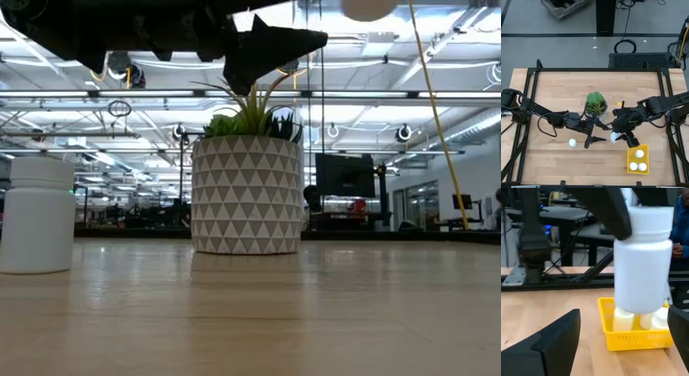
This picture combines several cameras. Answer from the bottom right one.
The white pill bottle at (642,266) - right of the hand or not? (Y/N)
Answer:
Y
